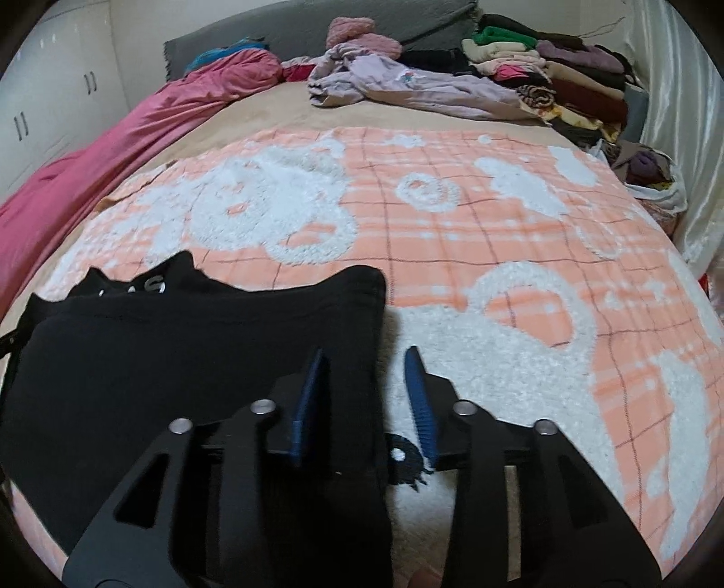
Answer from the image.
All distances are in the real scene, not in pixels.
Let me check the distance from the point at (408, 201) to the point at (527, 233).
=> About 11.2 cm.
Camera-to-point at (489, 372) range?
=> About 13.5 cm.
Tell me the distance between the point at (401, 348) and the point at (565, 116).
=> About 148.4 cm.
